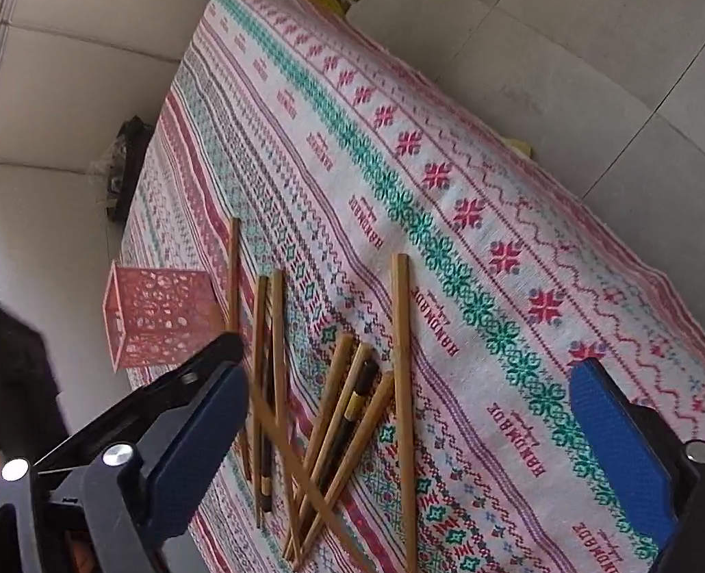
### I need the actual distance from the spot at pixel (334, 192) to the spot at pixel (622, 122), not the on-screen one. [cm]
36.5 cm

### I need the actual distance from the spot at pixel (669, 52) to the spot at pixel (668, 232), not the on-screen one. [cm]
21.9 cm

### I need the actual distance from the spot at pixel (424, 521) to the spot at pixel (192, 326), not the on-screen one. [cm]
25.6 cm

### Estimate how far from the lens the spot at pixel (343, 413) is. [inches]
9.8 in

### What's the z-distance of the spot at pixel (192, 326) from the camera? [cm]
36.2 cm

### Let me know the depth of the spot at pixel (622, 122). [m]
0.385 m

